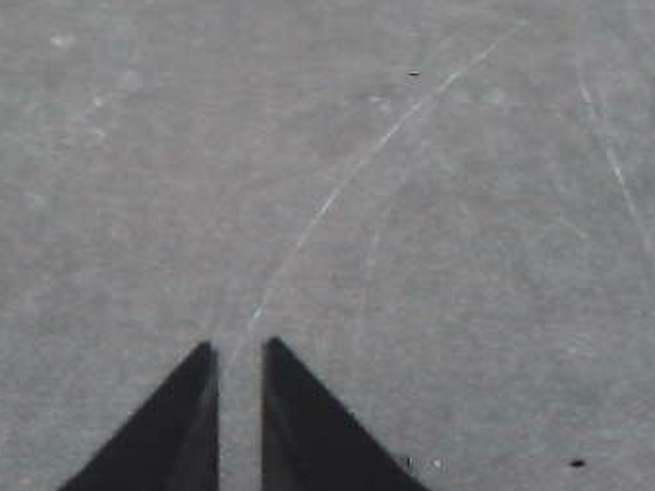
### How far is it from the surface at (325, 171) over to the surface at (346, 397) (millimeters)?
125

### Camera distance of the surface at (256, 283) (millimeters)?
314

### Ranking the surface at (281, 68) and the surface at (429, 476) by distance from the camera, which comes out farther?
surface at (281, 68)

